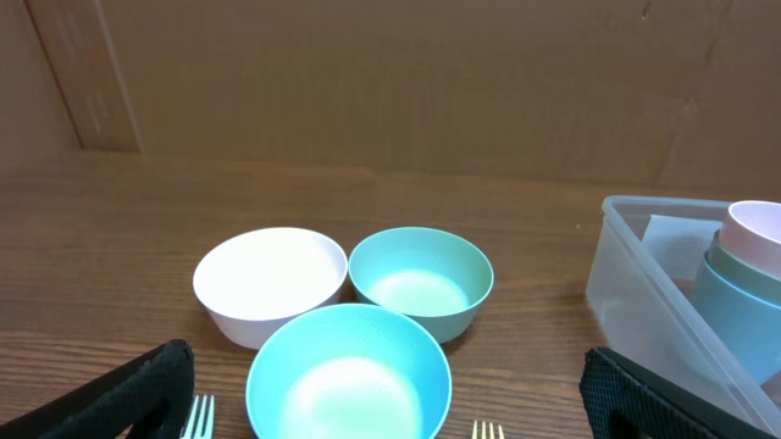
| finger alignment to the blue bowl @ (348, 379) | left by 0.030 metres, down by 0.151 metres |
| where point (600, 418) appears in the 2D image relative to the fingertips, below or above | below |
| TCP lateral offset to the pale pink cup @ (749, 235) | right by 0.225 metres |
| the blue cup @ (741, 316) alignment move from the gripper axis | right by 0.230 metres, down by 0.098 metres |
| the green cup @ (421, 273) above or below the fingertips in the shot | above |
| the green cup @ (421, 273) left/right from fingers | right by 0.029 metres |
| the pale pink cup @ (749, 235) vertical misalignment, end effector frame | down by 0.044 metres |
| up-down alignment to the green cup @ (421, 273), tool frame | down by 0.143 metres |
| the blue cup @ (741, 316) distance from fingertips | 0.283 metres |
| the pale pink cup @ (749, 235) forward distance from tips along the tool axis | 0.146 metres |
